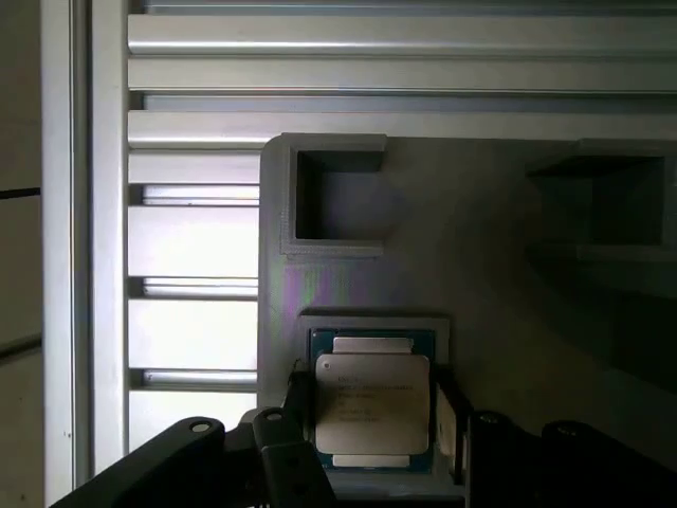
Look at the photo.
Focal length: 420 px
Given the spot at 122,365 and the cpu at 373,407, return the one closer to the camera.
The cpu at 373,407
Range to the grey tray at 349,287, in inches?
6.7 in
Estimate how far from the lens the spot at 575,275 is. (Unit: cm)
16.8 cm
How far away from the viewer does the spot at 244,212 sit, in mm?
176 mm
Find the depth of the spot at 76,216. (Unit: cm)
17.8 cm
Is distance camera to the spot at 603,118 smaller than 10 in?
Yes
